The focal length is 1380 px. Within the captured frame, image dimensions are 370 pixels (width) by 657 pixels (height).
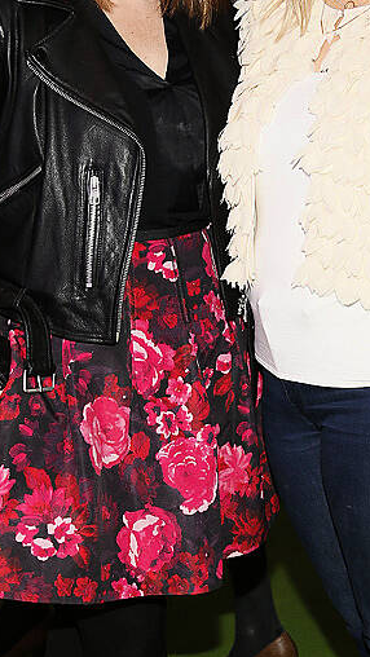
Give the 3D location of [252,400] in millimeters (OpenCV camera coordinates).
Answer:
(104, 110, 2122)

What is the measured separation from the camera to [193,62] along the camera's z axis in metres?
2.03

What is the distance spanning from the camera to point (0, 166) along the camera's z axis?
1.92 meters

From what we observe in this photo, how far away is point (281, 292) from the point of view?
187 cm

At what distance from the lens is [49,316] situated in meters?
1.91

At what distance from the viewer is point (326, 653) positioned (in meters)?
3.16

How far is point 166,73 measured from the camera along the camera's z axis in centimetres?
202

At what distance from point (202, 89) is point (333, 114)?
0.29 metres

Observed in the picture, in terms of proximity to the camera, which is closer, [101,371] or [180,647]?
[101,371]

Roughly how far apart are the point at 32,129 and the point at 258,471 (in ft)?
2.07

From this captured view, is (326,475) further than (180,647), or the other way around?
(180,647)

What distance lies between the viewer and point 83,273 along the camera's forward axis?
189 centimetres

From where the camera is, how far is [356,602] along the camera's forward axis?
6.64 ft

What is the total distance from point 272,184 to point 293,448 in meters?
0.38

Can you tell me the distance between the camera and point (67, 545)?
191 centimetres

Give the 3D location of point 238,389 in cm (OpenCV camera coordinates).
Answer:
(8, 9, 208)

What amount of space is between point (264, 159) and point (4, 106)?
14.2 inches

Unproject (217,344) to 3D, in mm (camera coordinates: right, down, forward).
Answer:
(49, 24, 2031)

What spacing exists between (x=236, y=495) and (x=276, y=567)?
1.63m

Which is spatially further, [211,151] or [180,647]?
[180,647]

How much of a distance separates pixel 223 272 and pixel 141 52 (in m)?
0.34
